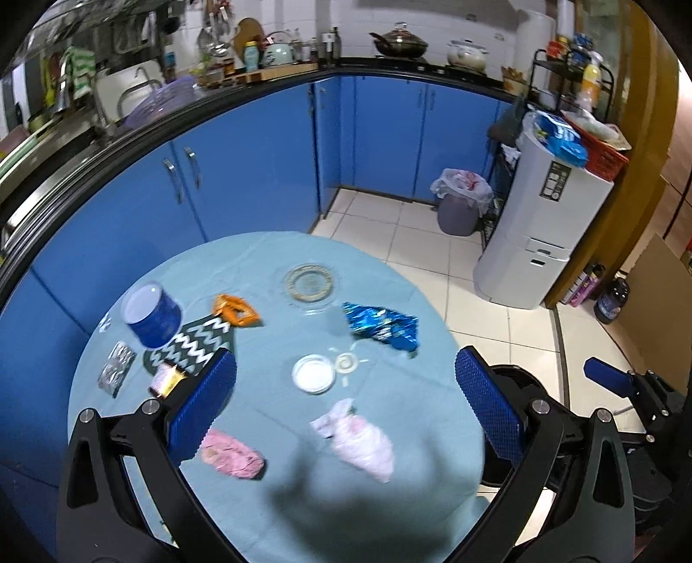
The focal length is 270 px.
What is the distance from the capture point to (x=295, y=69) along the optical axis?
0.77m

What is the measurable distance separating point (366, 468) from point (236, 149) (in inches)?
29.21

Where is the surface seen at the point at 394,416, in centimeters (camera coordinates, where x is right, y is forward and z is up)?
(4.8, 23.0, -13.4)

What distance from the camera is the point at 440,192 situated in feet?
4.18

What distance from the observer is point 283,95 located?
741mm

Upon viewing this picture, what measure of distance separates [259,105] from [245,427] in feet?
2.62

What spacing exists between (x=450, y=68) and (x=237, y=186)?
1.36m

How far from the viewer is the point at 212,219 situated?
0.62 meters

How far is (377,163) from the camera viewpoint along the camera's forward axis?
144.0cm

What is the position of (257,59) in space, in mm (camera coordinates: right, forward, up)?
(-489, 1056, 1223)

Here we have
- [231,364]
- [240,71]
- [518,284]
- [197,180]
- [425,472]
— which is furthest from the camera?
[240,71]

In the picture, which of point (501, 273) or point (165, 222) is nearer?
point (165, 222)

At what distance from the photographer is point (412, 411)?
232 millimetres

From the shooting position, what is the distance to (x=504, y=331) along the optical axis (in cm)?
95.5

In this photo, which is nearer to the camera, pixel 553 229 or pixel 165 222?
pixel 165 222

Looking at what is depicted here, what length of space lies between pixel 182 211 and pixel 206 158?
142mm

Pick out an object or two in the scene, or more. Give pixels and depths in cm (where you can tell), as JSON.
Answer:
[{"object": "crumpled pale pink wrapper", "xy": [359, 438], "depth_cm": 19.1}, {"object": "grey lined bin", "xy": [461, 202], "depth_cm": 119.9}, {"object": "round table", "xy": [268, 260], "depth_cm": 37.8}, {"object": "white lid", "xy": [314, 373], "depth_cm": 25.8}, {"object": "glass dish", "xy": [312, 282]}, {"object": "small brown bottle", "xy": [167, 379], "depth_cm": 20.8}]

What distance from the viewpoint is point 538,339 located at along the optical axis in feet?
3.00
